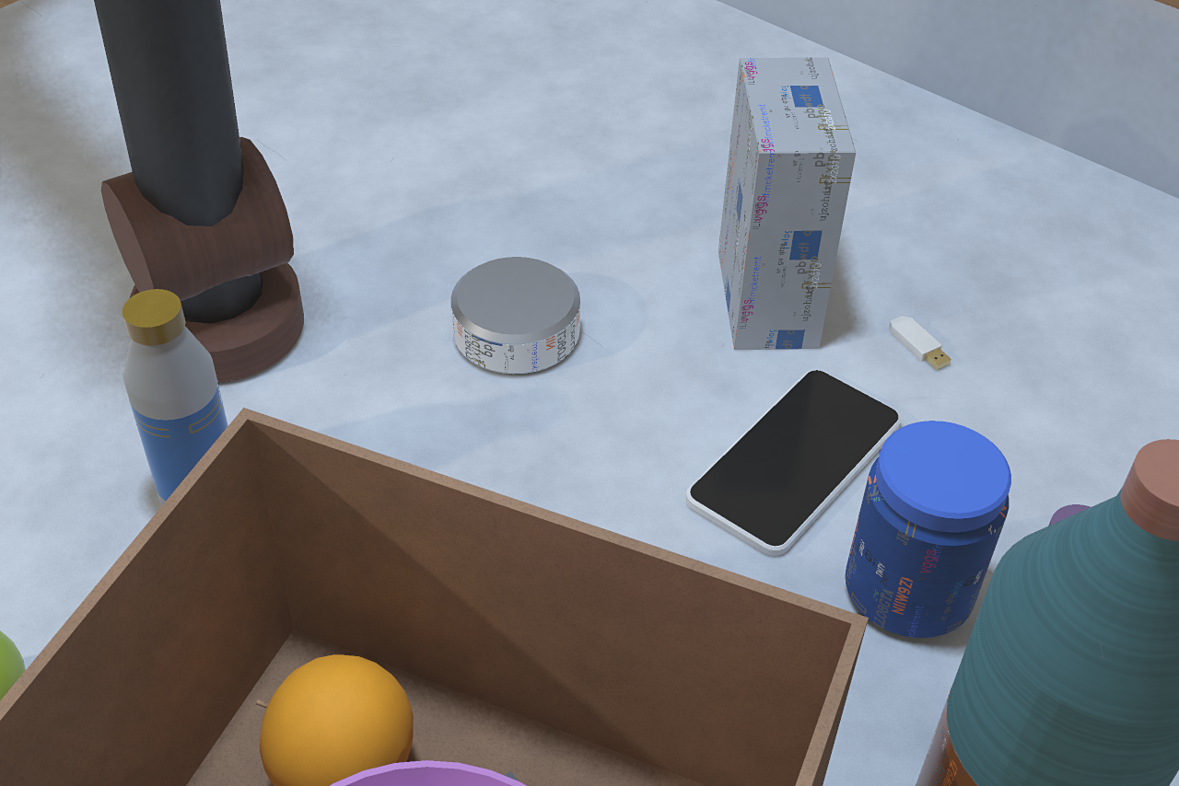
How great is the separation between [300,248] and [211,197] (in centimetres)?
17.9

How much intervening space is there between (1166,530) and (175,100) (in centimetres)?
55.6

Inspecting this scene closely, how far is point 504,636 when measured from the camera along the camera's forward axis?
2.274 feet

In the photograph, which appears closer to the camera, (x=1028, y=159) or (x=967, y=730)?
(x=967, y=730)

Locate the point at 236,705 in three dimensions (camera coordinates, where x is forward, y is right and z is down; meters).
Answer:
(0.733, -0.183, 0.162)

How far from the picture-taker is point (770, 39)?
1.216m

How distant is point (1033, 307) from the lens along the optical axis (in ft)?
3.207

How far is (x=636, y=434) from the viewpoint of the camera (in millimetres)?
885

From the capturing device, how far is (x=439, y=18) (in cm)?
122.8

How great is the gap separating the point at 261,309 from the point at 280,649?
244 mm

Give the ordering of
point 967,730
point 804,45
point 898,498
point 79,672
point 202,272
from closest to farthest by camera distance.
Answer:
point 967,730 < point 79,672 < point 898,498 < point 202,272 < point 804,45

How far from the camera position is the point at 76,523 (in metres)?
0.826

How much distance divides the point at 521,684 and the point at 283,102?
60.3 cm

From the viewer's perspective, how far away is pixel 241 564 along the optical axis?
2.272ft

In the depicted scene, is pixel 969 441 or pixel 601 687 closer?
pixel 601 687

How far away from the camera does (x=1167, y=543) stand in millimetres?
455

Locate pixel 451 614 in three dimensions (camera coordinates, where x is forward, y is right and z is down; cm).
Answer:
(69.9, -6.8, 11.0)

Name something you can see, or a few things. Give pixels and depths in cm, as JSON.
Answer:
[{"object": "jar", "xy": [928, 528], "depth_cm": 71.8}, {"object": "phone", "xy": [793, 462], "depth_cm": 86.0}]
